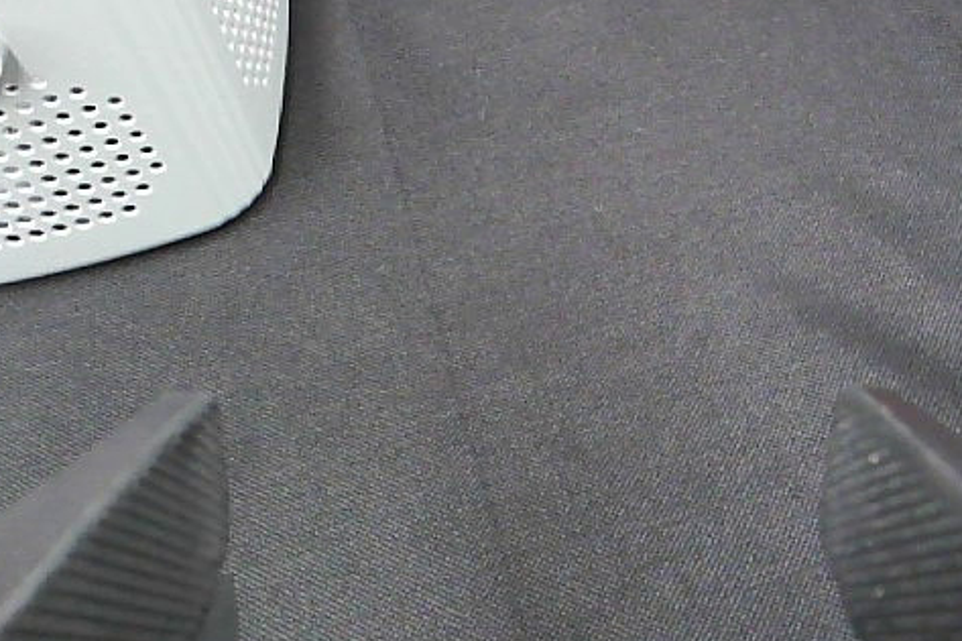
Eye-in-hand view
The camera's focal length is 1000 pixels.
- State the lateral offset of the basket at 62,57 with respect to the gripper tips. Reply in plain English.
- For the fingers to line up with the basket at 62,57, the hand should shift 161 millimetres to the left.
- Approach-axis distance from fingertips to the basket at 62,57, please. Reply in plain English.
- The approach-axis offset between the TCP and the basket at 62,57 is 257 millimetres.
